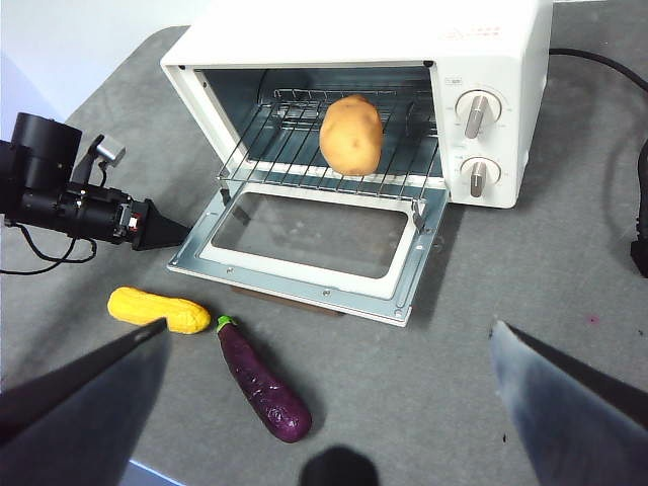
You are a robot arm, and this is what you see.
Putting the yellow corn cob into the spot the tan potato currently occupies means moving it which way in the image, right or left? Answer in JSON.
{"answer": "right"}
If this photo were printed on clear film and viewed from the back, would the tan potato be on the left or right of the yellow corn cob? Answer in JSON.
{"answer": "left"}
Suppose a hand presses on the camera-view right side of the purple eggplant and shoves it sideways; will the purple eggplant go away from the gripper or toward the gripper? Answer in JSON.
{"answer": "away from the gripper"}
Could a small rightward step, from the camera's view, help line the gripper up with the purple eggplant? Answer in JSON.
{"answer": "no"}
